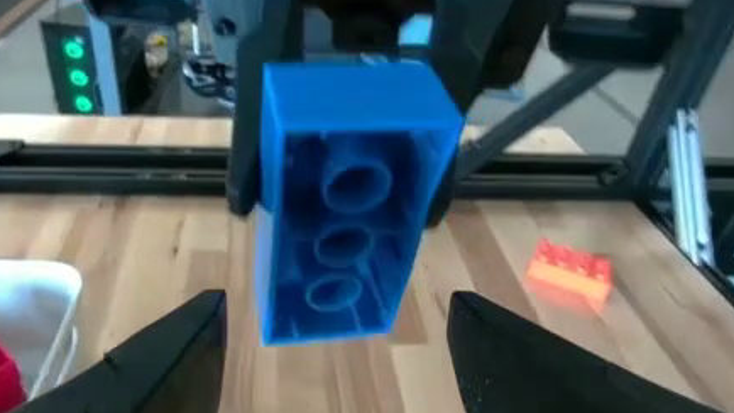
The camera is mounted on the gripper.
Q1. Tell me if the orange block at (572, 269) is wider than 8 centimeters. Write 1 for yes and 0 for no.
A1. 0

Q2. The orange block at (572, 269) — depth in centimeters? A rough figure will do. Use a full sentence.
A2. The image puts the orange block at (572, 269) at a depth of 48 centimeters.

